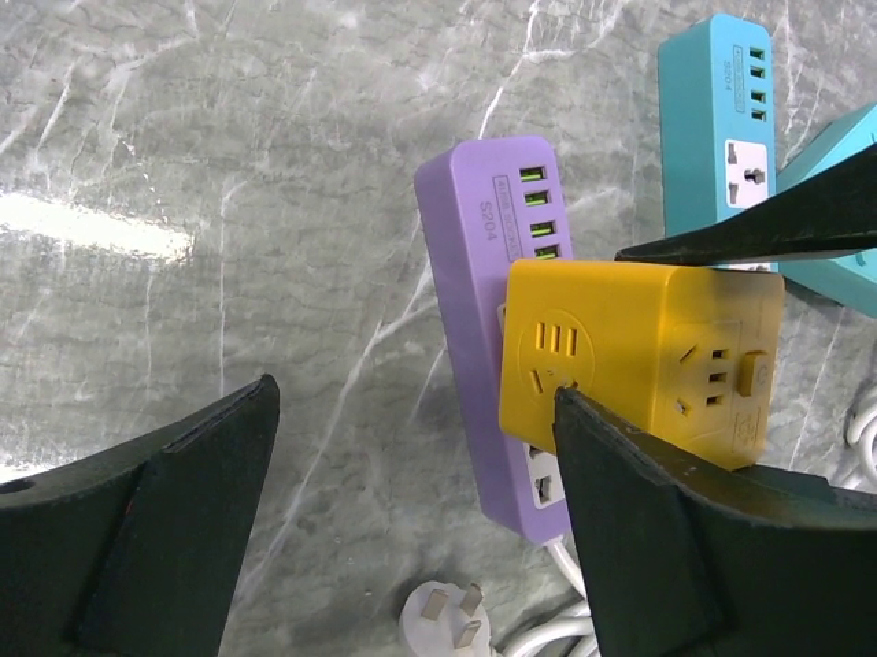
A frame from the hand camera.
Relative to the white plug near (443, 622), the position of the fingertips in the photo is higher.
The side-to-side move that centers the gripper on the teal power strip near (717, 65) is 0.140 meters to the right.
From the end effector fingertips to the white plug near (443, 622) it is 0.110 meters.
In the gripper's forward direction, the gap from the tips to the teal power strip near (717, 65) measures 0.185 meters.
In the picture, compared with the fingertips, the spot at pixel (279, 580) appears lower.
